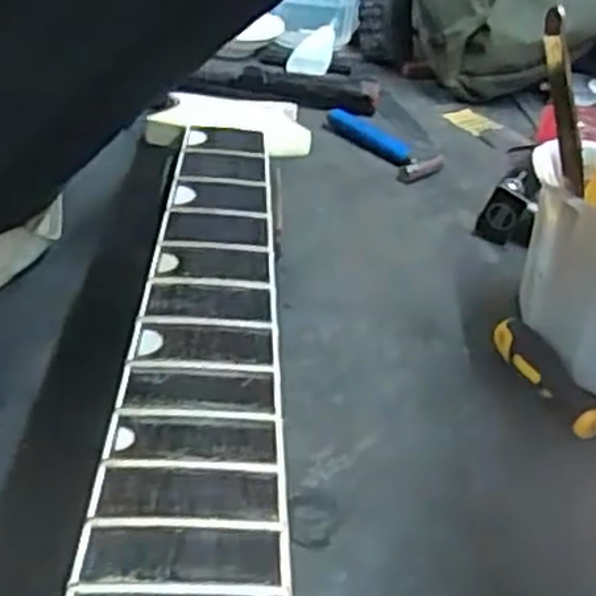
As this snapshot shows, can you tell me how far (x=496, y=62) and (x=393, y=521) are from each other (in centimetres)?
51.0

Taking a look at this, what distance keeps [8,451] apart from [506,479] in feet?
0.740

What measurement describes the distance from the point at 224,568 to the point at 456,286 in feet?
1.132

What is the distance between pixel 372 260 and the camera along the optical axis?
57.4 cm

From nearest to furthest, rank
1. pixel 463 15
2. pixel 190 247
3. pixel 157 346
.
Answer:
pixel 157 346, pixel 190 247, pixel 463 15

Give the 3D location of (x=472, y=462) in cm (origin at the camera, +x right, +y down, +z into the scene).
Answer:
(8.3, 7.8, 42.8)

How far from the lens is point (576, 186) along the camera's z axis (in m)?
0.448

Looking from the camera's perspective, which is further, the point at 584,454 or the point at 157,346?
the point at 584,454

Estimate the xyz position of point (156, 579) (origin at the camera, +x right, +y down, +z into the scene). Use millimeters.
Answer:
(-34, 67, 222)

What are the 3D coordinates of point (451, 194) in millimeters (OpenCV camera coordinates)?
(113, -76, 644)

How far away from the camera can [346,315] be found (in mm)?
515

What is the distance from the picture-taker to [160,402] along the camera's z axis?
0.910 feet

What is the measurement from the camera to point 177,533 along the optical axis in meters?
0.236

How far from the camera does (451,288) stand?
541 millimetres

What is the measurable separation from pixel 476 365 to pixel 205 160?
18.5 cm

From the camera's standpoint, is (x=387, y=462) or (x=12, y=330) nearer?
(x=387, y=462)

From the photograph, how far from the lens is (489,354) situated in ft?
1.595

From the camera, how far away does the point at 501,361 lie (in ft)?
1.576

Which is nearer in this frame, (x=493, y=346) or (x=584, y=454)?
(x=584, y=454)

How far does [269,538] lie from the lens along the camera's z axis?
23.6 cm

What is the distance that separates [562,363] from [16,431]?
27.9cm

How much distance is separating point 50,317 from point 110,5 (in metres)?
0.167

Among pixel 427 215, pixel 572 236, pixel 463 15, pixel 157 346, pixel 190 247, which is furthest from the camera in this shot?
pixel 463 15
